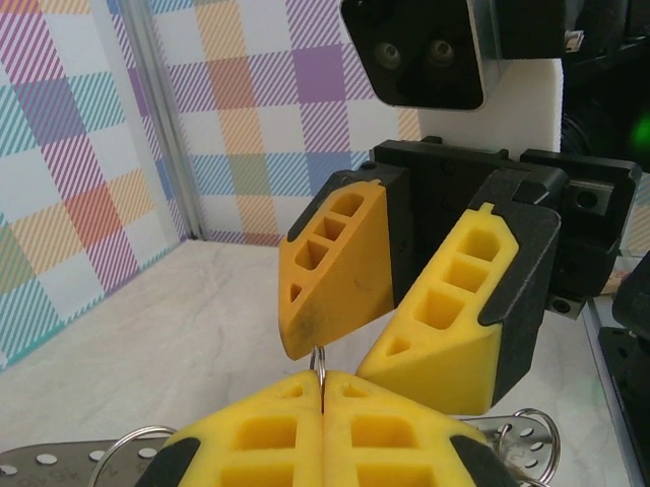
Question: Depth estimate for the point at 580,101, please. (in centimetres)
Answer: 18.0cm

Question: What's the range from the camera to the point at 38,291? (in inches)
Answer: 23.8in

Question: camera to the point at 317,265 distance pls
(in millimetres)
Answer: 139mm

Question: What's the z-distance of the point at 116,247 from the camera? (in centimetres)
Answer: 73.3cm

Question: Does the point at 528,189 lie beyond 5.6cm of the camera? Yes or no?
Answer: yes

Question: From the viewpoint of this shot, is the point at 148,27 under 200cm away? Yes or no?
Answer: yes

